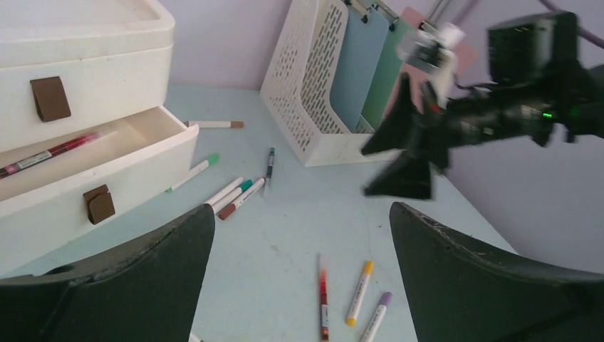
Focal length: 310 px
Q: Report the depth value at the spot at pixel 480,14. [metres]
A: Somewhere near 0.798 m.
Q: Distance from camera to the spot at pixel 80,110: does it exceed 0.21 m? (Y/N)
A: Y.
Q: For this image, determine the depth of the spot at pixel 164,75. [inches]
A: That's 13.7 in.
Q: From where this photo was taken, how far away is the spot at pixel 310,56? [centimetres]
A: I'd estimate 73.3 cm.
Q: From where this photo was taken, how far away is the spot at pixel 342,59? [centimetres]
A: Its depth is about 65.4 cm.
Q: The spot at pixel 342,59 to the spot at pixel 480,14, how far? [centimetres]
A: I get 44.3 cm.
